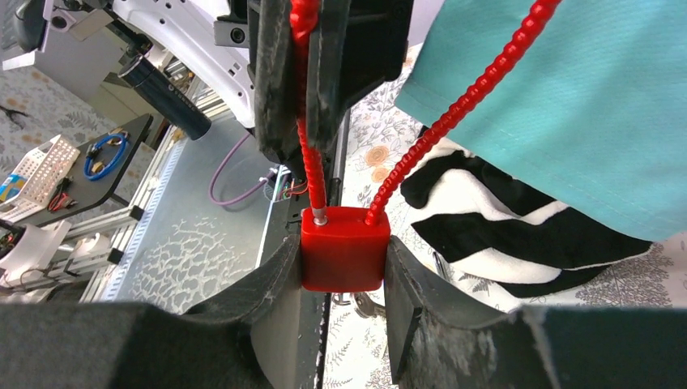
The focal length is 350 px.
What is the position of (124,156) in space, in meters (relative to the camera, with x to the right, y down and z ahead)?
(-0.702, -0.134, 1.097)

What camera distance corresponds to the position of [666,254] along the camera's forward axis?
0.31m

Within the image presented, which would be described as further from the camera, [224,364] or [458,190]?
[458,190]

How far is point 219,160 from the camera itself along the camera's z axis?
29.70 inches

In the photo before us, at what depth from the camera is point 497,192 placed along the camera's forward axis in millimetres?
336

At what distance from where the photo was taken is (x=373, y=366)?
37.0cm

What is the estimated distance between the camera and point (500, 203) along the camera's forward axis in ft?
1.07

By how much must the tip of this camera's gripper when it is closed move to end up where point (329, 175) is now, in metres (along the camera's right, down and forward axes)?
(-0.027, -0.055, 0.411)

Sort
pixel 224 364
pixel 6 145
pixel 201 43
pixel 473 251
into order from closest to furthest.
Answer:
pixel 224 364, pixel 473 251, pixel 201 43, pixel 6 145

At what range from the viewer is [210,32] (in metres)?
0.40

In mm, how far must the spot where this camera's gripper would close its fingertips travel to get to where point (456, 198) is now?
238

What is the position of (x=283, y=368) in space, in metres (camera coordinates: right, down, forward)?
(-0.016, 0.043, 0.089)

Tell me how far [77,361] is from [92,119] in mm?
2497

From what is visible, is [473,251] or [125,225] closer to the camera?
[473,251]

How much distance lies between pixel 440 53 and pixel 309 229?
77 millimetres

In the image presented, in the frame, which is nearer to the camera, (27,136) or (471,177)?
(471,177)

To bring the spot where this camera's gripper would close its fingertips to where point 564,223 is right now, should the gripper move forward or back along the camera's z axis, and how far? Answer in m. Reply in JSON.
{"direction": "forward", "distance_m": 0.131}

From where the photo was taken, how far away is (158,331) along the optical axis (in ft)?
0.12

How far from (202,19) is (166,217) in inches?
18.17

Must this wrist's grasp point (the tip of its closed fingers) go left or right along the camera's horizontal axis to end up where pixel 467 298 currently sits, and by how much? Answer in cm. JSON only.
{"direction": "right", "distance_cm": 2.8}

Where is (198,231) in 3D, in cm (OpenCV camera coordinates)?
(-27.4, 6.1, 64.6)

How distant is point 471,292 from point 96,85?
8.035ft

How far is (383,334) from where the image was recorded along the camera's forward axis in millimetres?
385

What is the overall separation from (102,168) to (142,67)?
1.805 ft

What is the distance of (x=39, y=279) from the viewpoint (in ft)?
2.72

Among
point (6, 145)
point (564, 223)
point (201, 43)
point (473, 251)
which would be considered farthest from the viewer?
point (6, 145)

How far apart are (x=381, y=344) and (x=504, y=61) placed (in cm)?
34.4
